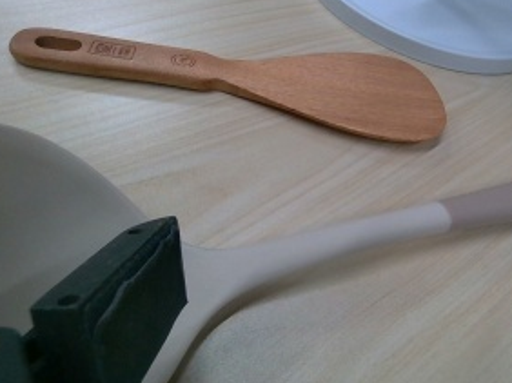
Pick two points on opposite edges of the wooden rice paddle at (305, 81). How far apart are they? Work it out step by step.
Physical size ~ 20.8 cm
Endpoints: (55, 29), (444, 111)
Size in pixels = sqrt((444 - 55)**2 + (111 - 29)**2) = 398 px
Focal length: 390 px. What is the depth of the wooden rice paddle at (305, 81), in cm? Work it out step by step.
Depth = focal length * physical size / size in pixels = 390 * 20.8 / 398 = 20.4 cm
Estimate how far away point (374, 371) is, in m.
0.138
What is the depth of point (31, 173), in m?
0.109
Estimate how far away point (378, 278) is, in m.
0.160
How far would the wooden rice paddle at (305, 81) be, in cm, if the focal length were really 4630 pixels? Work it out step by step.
Depth = focal length * physical size / size in pixels = 4630 * 20.8 / 398 = 242.0 cm
